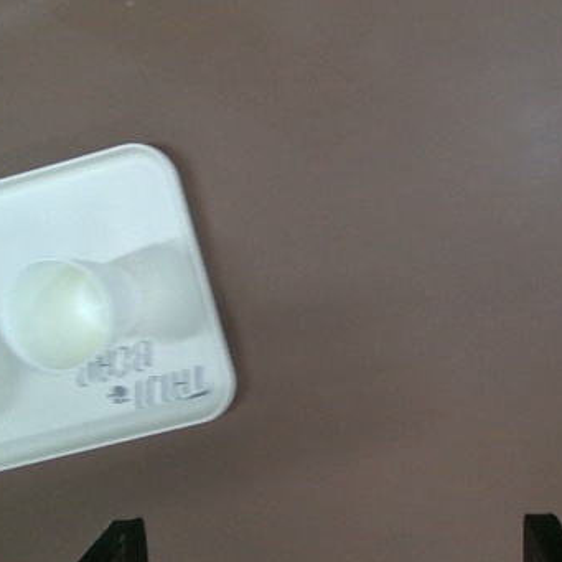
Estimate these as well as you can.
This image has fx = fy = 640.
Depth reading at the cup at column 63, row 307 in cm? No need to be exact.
Depth: 46 centimeters.
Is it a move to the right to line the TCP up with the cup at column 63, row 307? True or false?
false
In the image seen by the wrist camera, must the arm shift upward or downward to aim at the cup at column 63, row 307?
Up.
